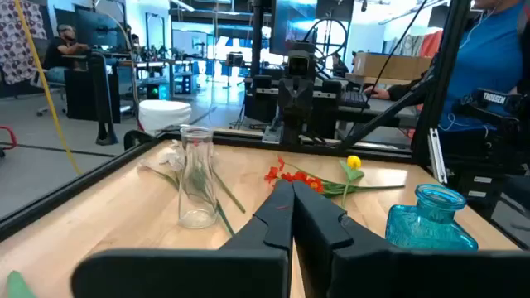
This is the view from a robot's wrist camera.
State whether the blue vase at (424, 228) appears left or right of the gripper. I'd say right.
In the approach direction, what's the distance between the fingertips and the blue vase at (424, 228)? Approx. 5.1 in.
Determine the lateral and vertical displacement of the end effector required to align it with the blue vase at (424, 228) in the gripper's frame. Move the gripper 5.8 in to the right and 4.3 in down.
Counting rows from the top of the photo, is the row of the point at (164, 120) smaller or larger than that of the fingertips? The row number is smaller for the point at (164, 120).
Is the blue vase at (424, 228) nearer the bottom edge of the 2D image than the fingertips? Yes.
